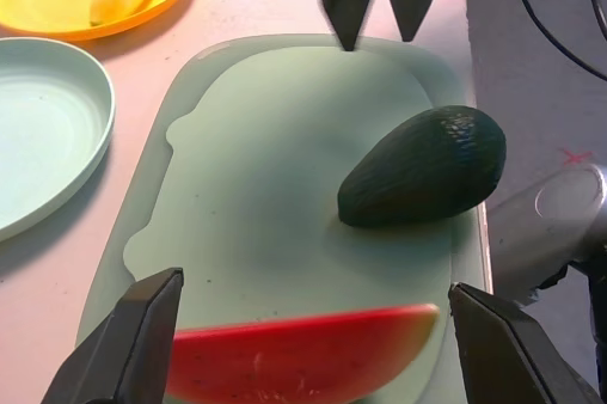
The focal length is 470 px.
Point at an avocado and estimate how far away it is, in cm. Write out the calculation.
Pixel: (435, 166)
Edges: (346, 177), (504, 153)
Span in pixels = √((504 - 346)² + (177 - 153)²) = 160 px
Actual span ≈ 8.4 cm
Depth = focal length · actual span / span in pixels = 470 · 8.4 / 160 = 24.7 cm
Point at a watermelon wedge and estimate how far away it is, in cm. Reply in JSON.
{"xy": [292, 367], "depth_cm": 16.8}
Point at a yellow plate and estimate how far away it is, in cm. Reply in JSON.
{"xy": [42, 7], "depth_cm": 40.6}
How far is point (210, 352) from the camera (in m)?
0.165
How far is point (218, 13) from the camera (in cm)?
40.3
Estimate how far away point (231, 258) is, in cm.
27.3
